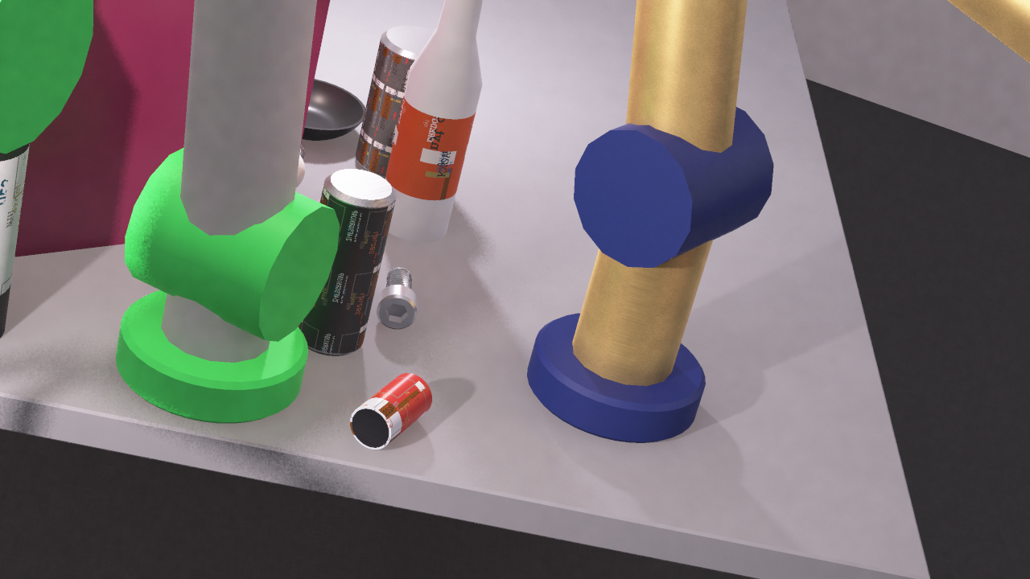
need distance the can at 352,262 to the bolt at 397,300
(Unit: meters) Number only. 0.09
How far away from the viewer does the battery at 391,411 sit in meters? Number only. 1.51
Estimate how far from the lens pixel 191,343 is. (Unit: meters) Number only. 1.50
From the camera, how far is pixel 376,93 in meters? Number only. 1.84
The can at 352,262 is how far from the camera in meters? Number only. 1.56
